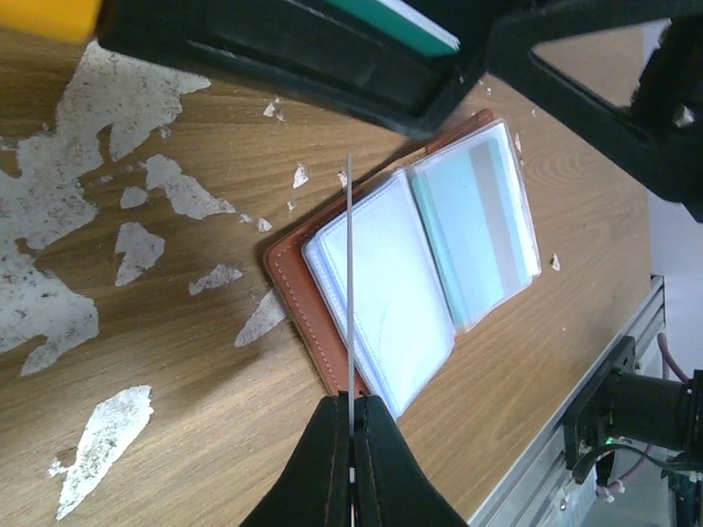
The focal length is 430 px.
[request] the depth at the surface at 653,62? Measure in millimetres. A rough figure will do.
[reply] 149
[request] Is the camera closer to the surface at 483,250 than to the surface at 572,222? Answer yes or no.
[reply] Yes.
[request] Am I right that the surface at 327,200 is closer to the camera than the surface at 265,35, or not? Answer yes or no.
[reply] No.
